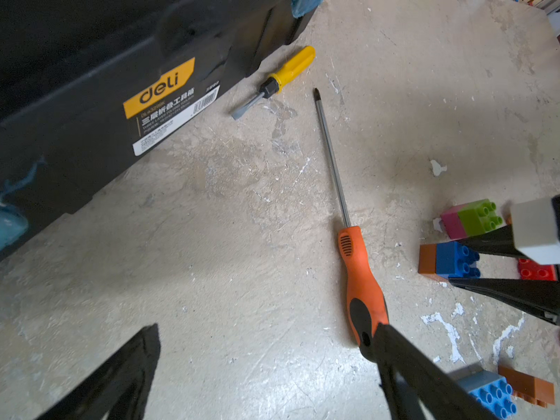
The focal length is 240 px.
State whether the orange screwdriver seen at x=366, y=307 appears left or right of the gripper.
right

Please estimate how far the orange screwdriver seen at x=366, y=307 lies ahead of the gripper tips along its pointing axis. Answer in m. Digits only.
0.079

